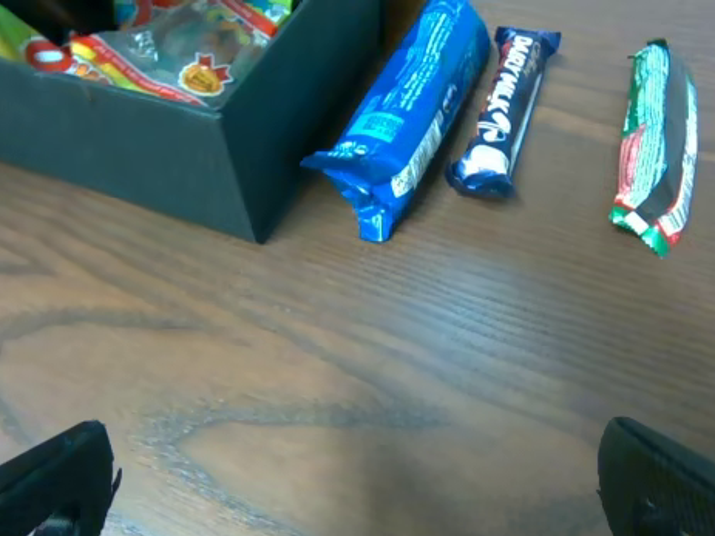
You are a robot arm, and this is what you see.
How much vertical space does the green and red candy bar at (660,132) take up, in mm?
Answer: 25 millimeters
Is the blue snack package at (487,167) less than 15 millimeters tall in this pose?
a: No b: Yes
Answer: a
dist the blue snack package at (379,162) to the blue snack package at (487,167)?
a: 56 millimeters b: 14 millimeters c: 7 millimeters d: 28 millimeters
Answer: a
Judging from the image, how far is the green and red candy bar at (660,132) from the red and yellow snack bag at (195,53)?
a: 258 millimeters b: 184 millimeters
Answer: a
